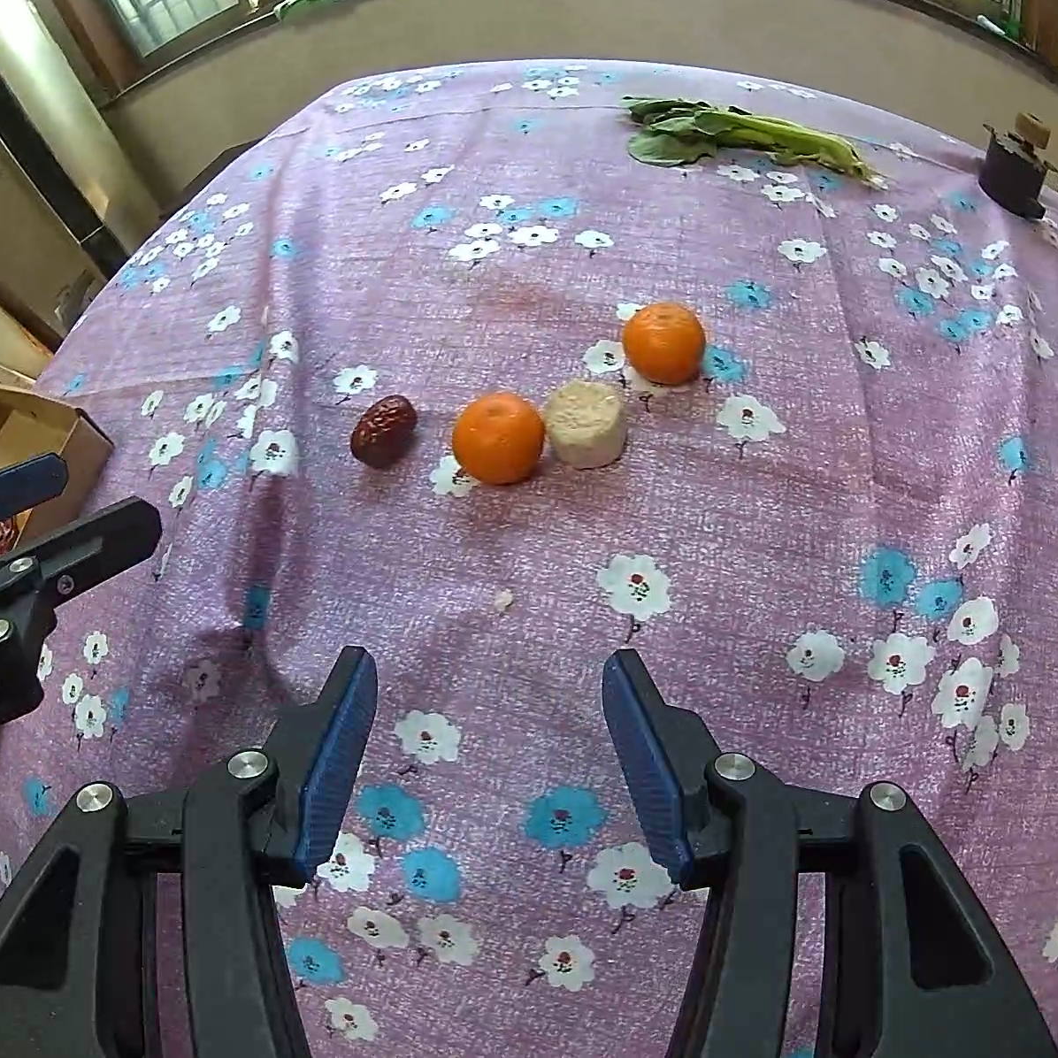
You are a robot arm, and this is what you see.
how wide would u say the mandarin at (496, 440) is
A rough figure will do.
3 centimetres.
how far apart the purple flowered cloth at (904, 544) and the mandarin at (496, 440)
A rough figure will do.
16 centimetres.
